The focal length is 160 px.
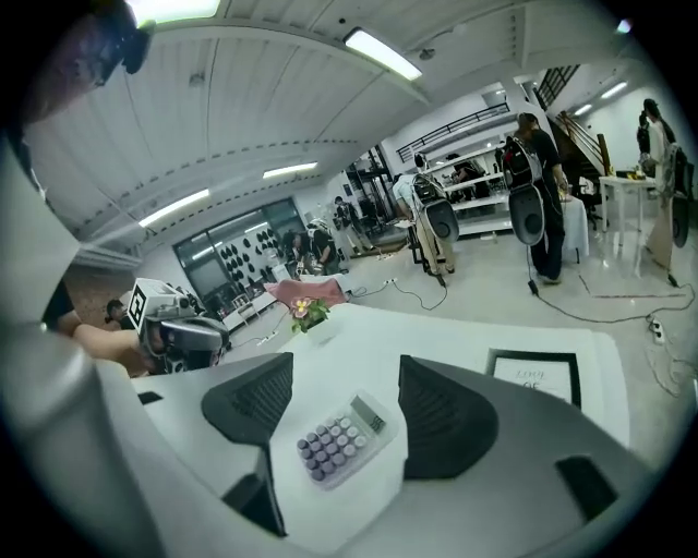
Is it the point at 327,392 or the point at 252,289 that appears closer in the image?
the point at 327,392

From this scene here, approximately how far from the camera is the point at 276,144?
2275 millimetres

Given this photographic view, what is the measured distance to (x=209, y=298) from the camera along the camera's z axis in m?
3.330

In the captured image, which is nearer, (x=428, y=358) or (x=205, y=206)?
(x=428, y=358)

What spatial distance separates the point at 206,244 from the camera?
10.736 ft

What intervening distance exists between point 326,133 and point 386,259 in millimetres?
2891

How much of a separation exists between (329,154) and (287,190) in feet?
5.549

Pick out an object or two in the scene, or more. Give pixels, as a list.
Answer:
- calculator (340, 439)

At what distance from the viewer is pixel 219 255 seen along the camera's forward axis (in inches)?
137.44

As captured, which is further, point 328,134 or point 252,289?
point 252,289

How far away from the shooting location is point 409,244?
3.830m

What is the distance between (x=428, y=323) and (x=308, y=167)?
3735 millimetres

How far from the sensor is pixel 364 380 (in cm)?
29.6

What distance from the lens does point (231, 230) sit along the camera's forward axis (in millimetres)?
3649

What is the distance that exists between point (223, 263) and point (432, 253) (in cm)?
453.7

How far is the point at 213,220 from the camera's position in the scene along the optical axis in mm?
3231

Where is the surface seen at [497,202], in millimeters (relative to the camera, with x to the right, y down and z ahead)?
(2319, -1175, 1946)

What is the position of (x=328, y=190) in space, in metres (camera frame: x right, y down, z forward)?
(-0.731, -2.919, 5.156)
